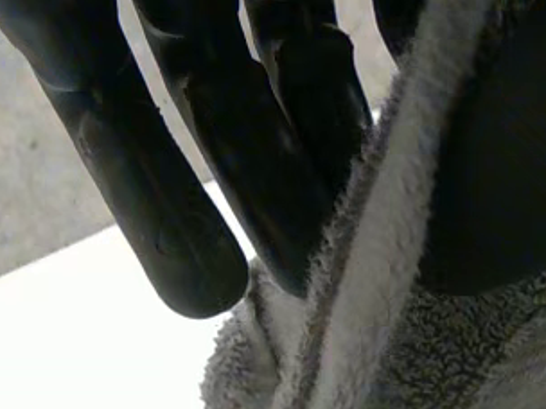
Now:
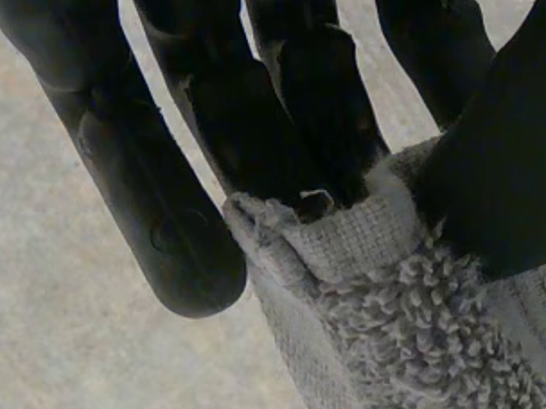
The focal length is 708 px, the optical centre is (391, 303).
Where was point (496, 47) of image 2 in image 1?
out of view
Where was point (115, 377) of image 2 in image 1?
out of view
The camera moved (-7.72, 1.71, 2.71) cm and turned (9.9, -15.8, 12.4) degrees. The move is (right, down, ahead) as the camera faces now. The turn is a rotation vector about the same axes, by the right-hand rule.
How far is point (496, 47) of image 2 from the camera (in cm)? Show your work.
In image 1: out of view, so can't triangulate
Depth ~ 73.4 cm
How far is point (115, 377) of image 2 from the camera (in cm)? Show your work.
In image 1: out of view, so can't triangulate
Depth ~ 67.3 cm
